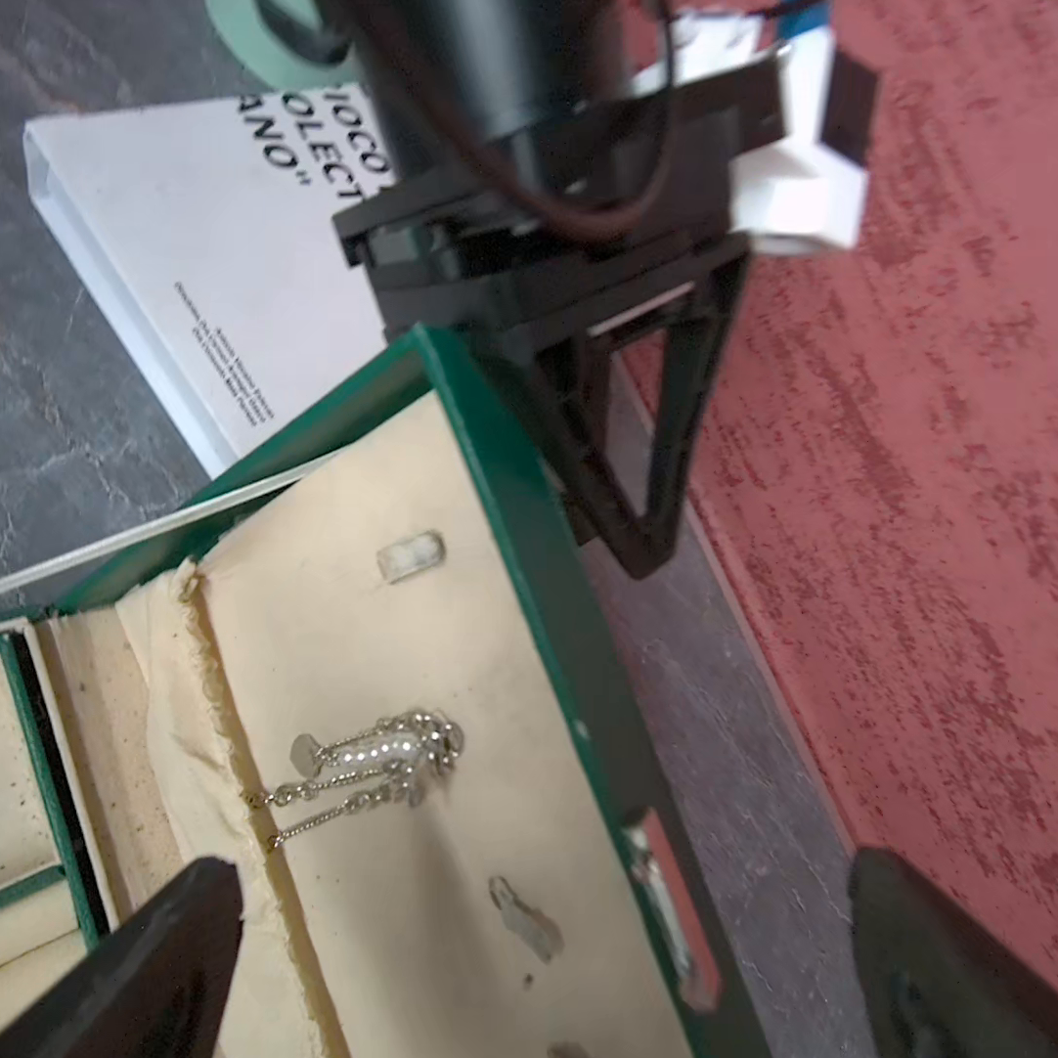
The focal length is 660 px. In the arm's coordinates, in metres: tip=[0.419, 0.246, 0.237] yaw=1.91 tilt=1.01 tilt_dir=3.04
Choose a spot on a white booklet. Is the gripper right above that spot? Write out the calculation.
White booklet: pixel (185, 198)
Going straight down, the gripper lands at: (293, 857)
Error right in the picture ≈ -0.071 m
Error up in the picture ≈ 0.236 m
Picture right, in the arm's axes = (cos(yaw), sin(yaw)) = (cos(1.91), sin(1.91)) = (-0.333, 0.943)
Picture up, in the arm's axes = (-sin(yaw), cos(yaw)) = (-0.943, -0.333)
Move = error right × picture right + error up × picture up = -0.071 × (-0.333, 0.943) + 0.236 × (-0.943, -0.333) = (-0.199, -0.146) m
New position = tip + move = (0.419, 0.246) + (-0.199, -0.146) = (0.220, 0.100) m
Length of the move = √((-0.199)² + (-0.146)²) = 0.247 m
Lined up (within 0.02 m)? 0.247 ≥ 0.02, so no
